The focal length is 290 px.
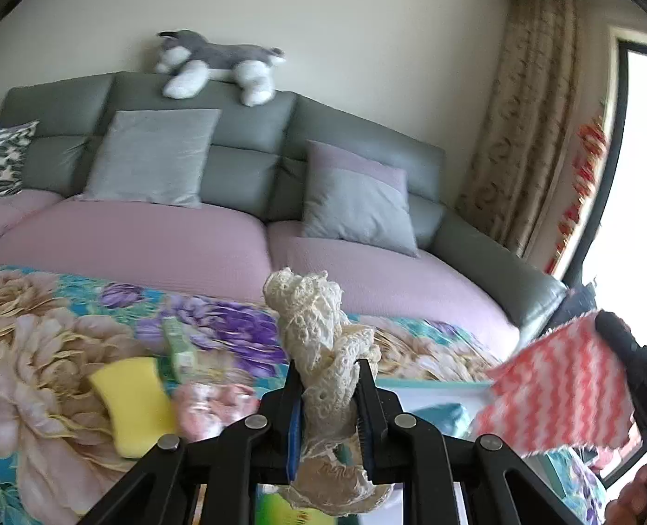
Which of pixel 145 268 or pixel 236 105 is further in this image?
pixel 236 105

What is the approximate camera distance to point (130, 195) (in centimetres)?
66.4

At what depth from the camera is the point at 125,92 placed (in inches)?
30.17

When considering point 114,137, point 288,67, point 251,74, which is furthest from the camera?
point 288,67

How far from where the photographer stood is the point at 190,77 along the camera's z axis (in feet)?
2.623

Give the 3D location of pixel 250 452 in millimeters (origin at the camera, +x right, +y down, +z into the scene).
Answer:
(-19, 49, 60)

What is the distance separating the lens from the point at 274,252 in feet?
2.548

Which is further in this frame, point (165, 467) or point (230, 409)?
point (230, 409)

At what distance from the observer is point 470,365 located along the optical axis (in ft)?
1.447

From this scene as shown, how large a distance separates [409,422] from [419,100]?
5.303 feet

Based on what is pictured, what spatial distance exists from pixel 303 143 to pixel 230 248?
0.620 m

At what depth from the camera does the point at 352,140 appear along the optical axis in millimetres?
1078

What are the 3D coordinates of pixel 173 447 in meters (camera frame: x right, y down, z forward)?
(-0.041, 0.049, 0.057)

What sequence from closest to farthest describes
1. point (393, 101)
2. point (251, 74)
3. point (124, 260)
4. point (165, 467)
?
point (165, 467)
point (124, 260)
point (251, 74)
point (393, 101)

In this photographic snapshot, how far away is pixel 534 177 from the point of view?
1030 millimetres

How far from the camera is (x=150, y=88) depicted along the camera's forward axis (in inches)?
30.80

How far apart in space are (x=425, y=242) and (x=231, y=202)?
818 mm

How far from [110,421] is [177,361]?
9.7cm

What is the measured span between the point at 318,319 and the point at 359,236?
790 mm

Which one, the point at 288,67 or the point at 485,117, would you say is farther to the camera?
the point at 485,117

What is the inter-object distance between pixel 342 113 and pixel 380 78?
14.67 inches

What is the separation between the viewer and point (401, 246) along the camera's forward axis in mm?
924

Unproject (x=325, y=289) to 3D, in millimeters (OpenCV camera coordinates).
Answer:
(1, 10, 108)
